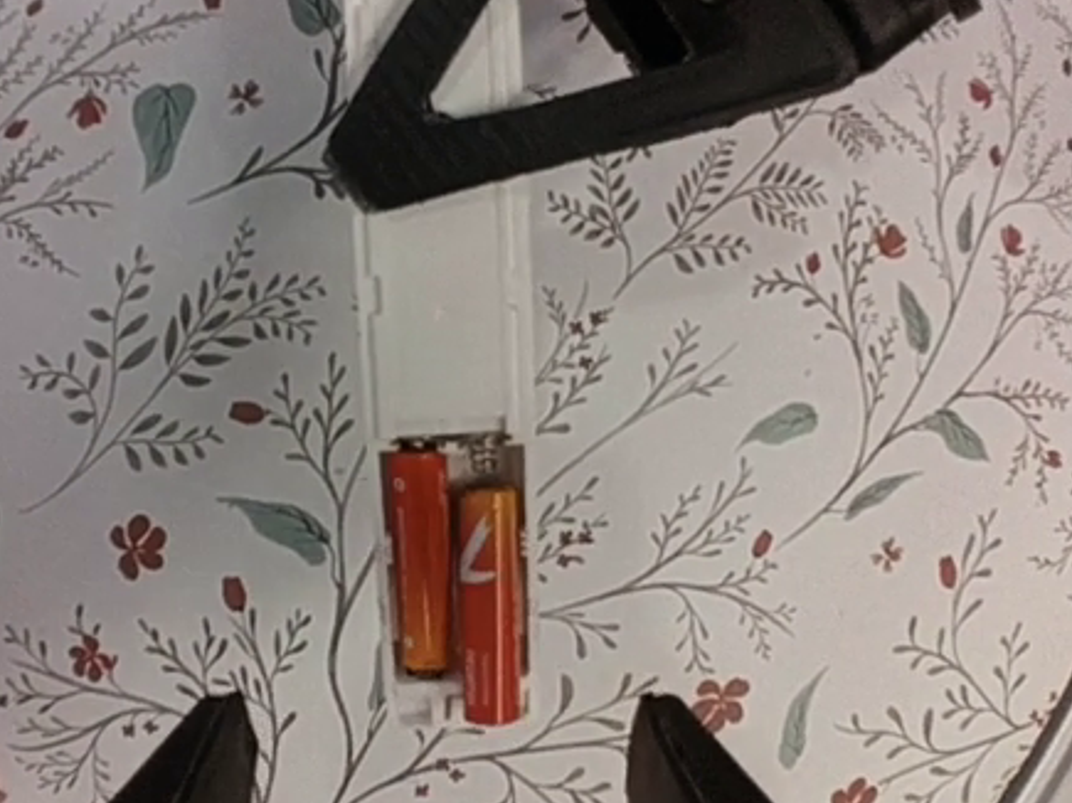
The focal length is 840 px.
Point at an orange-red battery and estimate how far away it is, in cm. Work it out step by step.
Pixel: (486, 516)
Edge pixels: (459, 607), (523, 607)
Size in pixels = 523 − 459 = 64 px
True size ≈ 1.1 cm
Distance = focal length × true size ÷ size in pixels = 840 × 1.1 ÷ 64 = 14.4 cm
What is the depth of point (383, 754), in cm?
20.5
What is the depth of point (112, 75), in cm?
24.0
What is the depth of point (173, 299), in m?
0.227
